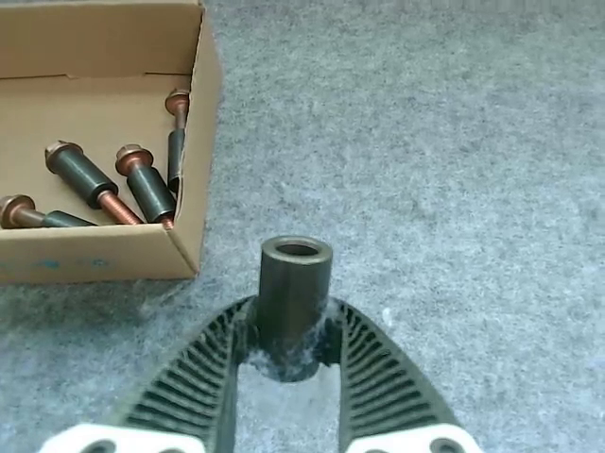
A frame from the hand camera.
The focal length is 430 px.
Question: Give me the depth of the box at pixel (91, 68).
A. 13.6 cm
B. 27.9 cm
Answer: B

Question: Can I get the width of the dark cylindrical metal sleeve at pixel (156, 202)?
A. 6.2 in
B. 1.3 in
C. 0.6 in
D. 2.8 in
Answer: C

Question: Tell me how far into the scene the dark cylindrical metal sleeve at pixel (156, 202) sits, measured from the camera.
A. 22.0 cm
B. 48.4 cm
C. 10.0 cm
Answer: A

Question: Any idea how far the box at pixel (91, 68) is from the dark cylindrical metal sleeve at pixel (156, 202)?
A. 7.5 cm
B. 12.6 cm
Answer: B

